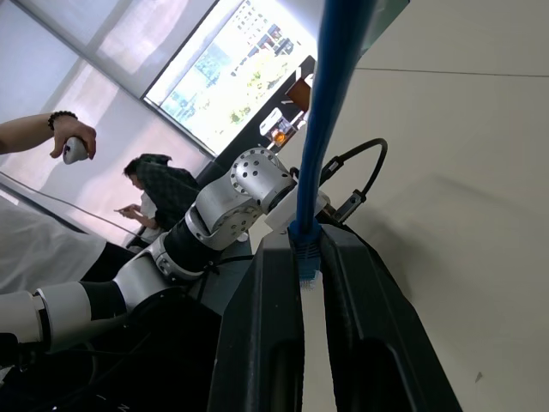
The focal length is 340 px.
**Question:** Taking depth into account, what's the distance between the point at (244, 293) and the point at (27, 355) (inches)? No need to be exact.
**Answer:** My estimate is 13 in.

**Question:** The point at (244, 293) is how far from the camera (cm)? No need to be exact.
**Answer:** Roughly 7 cm from the viewpoint.

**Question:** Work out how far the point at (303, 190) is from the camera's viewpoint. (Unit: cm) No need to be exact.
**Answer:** About 8 cm.

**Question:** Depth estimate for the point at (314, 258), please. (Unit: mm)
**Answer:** It's roughly 101 mm from the lens.

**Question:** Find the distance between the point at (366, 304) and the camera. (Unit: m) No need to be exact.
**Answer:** The point at (366, 304) sits about 0.06 m away.

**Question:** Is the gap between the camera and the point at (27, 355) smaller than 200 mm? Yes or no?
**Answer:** no

